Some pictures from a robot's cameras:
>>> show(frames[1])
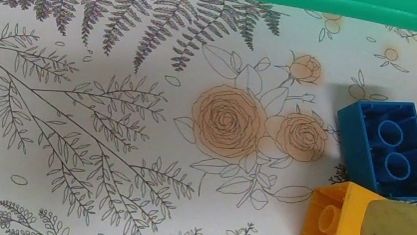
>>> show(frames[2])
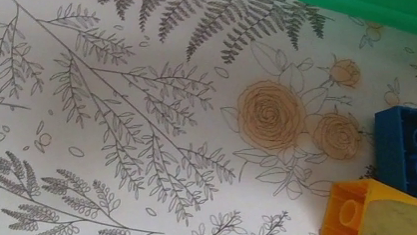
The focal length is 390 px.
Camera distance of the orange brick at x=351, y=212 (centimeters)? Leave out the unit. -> 19.0
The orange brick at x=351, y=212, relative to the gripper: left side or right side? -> right
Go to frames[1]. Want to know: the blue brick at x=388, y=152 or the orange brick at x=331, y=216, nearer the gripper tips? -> orange brick
